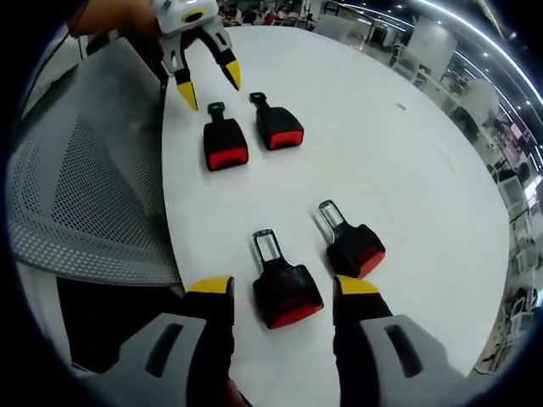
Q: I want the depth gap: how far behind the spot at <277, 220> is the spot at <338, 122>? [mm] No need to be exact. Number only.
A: 115
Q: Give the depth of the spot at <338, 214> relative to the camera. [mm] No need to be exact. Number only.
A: 197
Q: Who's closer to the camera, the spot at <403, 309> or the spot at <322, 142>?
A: spot at <403, 309>
